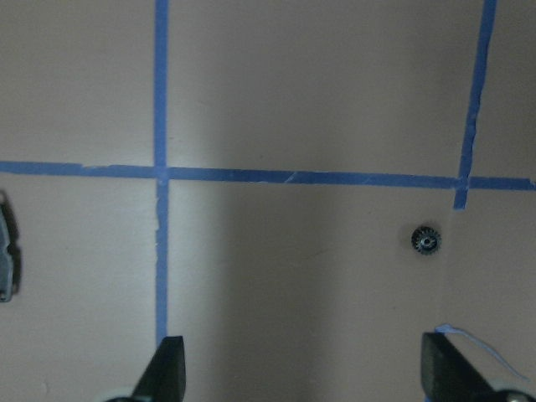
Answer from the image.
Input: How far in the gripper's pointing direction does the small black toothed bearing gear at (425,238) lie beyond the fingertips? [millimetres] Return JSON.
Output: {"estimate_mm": 159}
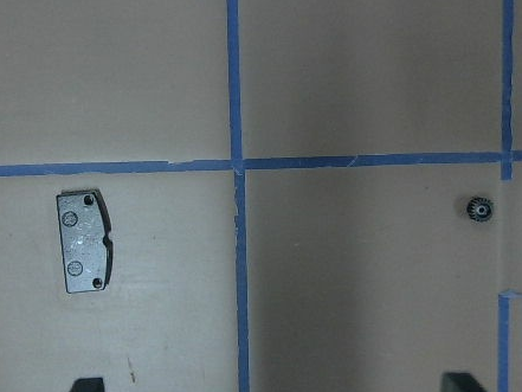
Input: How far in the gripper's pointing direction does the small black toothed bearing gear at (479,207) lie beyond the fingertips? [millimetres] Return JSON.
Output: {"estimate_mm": 336}
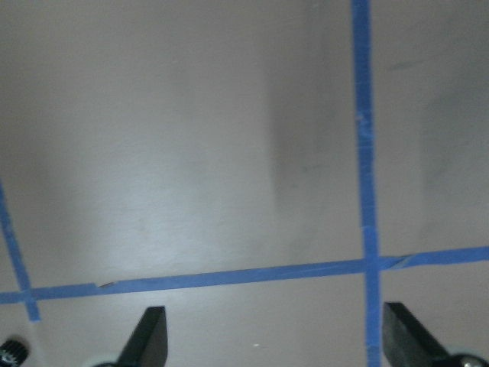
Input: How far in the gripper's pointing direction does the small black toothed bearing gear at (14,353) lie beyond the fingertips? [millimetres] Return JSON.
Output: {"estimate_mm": 102}
